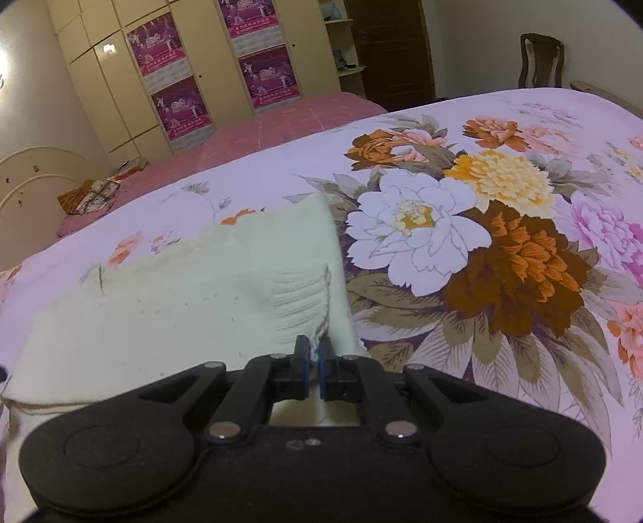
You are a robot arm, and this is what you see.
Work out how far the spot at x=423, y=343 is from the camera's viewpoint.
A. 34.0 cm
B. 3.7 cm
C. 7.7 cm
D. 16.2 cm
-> D
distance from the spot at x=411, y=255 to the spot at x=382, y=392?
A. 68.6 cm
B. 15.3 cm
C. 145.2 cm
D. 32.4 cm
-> B
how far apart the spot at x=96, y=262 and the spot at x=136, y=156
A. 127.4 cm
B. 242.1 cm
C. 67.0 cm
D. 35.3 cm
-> B
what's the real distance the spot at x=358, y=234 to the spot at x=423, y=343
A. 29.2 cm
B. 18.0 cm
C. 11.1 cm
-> C
